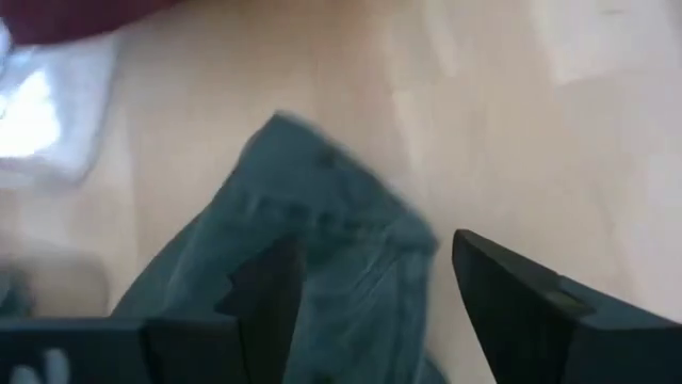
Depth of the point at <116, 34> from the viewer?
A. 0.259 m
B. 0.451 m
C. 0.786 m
A
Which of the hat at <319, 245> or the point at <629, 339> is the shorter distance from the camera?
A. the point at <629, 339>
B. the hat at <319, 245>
A
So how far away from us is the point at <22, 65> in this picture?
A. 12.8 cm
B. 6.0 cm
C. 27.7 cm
C
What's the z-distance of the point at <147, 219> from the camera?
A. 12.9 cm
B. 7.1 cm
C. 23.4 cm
C
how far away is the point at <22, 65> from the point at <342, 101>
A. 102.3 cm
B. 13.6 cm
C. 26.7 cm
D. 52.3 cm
C
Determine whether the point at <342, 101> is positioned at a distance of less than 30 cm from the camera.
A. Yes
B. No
A
